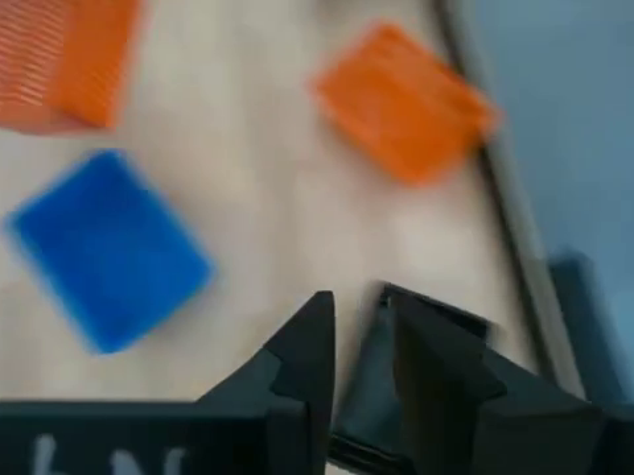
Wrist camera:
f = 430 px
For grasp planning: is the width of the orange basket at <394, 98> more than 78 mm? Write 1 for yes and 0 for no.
1
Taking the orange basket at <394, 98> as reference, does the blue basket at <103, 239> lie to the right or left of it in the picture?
left
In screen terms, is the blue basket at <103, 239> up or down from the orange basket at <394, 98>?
down
